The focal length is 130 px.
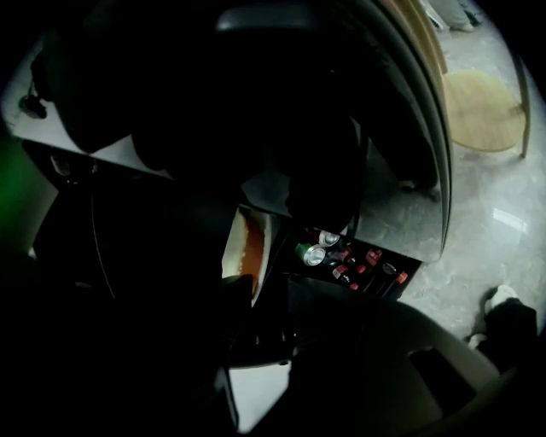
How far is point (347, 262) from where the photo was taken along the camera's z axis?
1.275ft

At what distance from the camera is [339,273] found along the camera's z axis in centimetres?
38.9

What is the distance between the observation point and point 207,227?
198mm

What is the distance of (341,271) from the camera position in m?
0.389

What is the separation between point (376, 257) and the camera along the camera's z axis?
0.299 metres

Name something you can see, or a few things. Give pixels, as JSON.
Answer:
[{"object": "white plate", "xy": [235, 251]}]

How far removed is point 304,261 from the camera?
0.296 meters
